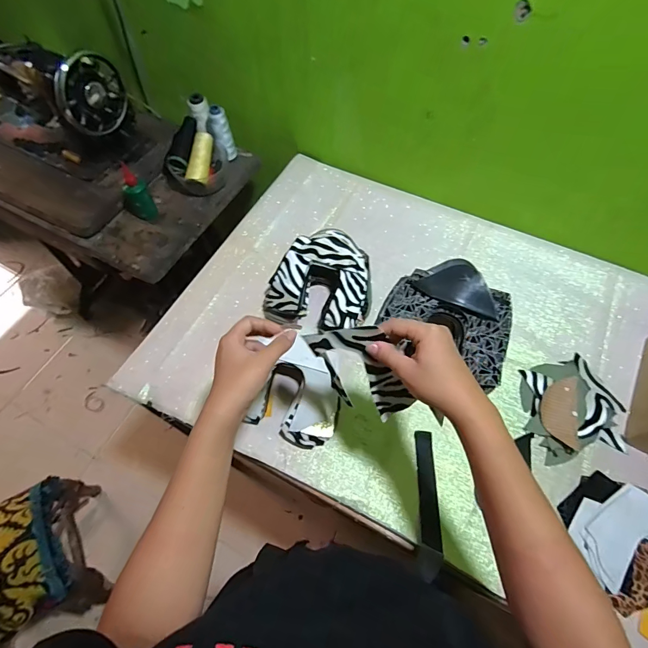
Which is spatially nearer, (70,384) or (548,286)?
(548,286)

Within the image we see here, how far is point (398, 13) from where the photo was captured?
0.582 metres

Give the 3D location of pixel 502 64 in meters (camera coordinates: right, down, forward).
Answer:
(0.261, -0.379, 0.569)

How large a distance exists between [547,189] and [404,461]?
530 mm

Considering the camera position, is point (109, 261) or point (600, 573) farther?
point (109, 261)

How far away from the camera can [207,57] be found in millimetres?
816

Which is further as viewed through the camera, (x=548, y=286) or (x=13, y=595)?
(x=13, y=595)

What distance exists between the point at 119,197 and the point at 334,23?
0.528 m

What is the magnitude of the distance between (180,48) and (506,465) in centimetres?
97.0

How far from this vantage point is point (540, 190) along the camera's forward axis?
69.1cm

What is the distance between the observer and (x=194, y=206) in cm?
79.1

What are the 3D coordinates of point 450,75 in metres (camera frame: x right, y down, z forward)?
(0.198, -0.388, 0.609)

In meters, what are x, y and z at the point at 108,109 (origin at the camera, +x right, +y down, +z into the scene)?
(-0.416, -0.415, 0.752)

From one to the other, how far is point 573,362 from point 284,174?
644 millimetres

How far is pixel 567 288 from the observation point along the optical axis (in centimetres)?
69.7

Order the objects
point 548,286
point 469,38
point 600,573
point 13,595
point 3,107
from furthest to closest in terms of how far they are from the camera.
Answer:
point 3,107 > point 13,595 > point 548,286 > point 469,38 > point 600,573

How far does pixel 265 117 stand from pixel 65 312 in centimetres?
115.6

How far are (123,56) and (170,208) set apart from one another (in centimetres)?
36.0

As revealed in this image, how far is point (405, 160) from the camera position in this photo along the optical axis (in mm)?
754

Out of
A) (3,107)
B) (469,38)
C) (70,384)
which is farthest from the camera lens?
(70,384)

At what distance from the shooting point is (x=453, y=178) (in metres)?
0.742

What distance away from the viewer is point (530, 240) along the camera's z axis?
2.444ft

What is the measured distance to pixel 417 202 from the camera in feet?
2.624
